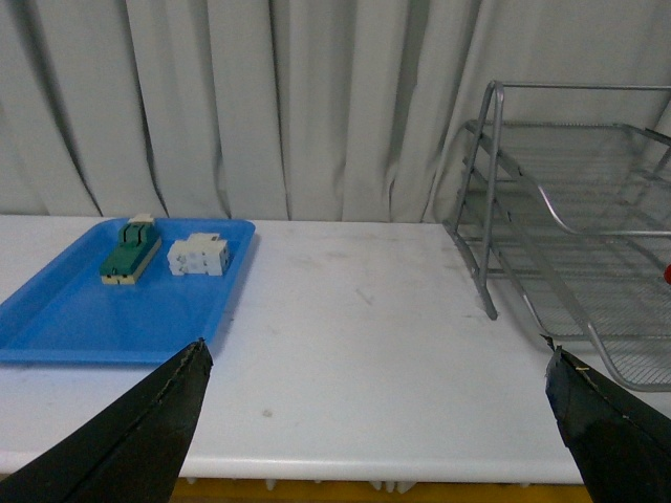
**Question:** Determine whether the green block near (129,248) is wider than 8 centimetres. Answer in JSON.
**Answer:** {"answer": false}

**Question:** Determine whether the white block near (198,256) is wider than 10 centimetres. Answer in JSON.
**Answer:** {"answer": false}

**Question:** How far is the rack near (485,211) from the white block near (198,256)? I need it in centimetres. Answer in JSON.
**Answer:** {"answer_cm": 39.0}

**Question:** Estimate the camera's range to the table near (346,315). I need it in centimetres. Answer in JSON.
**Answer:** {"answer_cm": 53.1}

